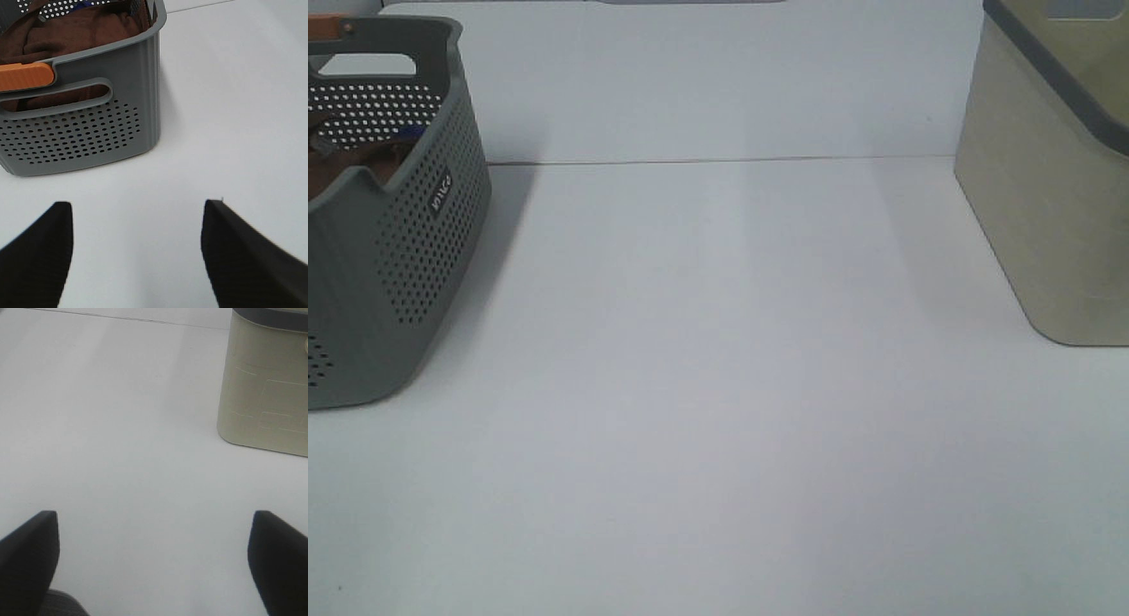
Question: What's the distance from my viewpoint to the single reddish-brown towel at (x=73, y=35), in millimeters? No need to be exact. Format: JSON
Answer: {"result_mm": 426}

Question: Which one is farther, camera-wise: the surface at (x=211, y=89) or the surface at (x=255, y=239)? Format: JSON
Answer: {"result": "surface at (x=211, y=89)"}

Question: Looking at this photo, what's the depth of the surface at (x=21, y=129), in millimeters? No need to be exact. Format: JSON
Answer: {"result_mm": 352}

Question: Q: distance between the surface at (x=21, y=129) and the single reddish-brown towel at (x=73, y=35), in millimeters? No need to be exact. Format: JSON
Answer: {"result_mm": 160}

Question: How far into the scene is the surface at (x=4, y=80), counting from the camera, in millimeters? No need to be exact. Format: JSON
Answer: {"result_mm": 282}

